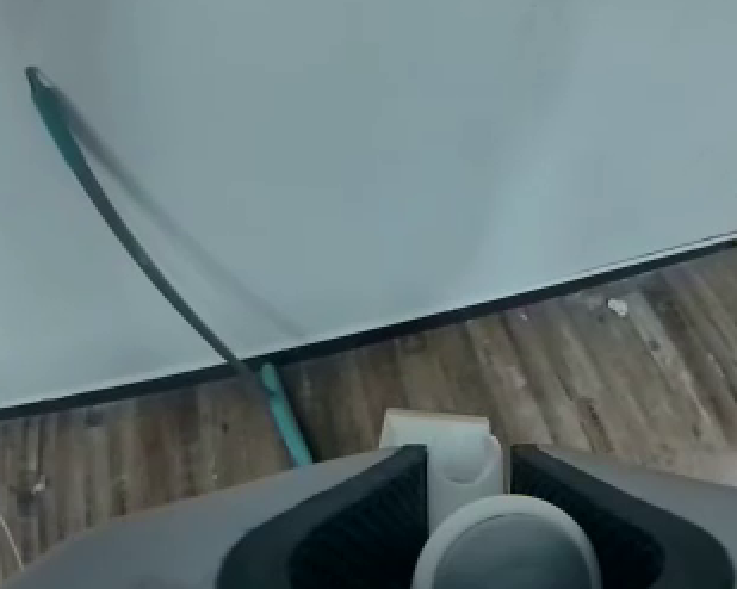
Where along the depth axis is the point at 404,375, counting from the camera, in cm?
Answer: around 86.2 cm
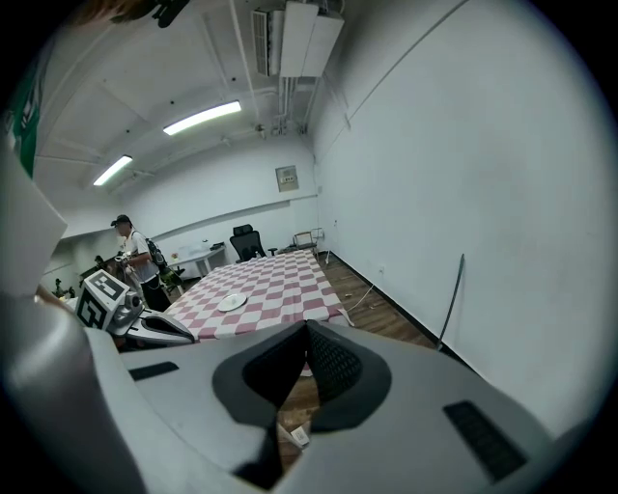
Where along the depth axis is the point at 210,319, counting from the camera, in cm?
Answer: around 54.1 cm
